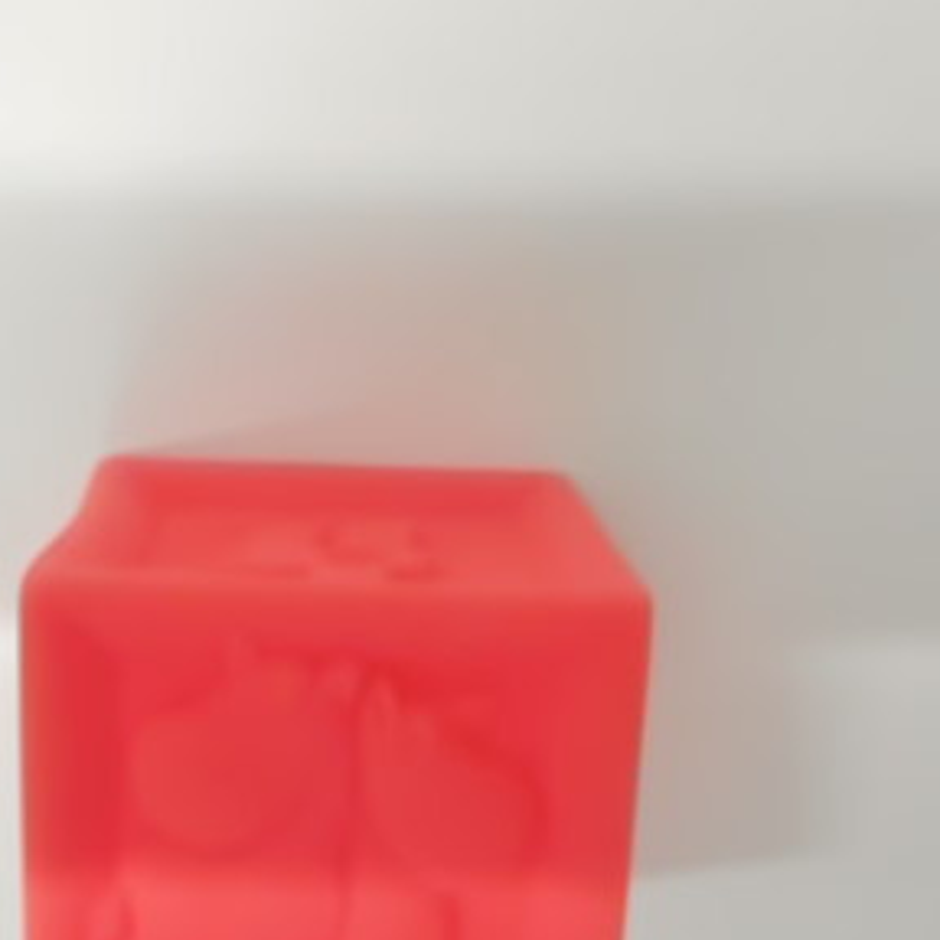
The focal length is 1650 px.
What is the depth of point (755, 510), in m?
0.190
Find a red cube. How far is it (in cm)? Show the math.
Pixel: (337, 700)
Edges: (28, 792), (632, 808)
Size in the image = sqrt((632 - 28)^2 + (808 - 792)^2) = 604 px
Real size ≈ 5.3 cm
Distance = focal length * real size / size in the image = 1650 * 5.3 / 604 = 14.5 cm
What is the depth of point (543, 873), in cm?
14.9
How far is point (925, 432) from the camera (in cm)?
18.7
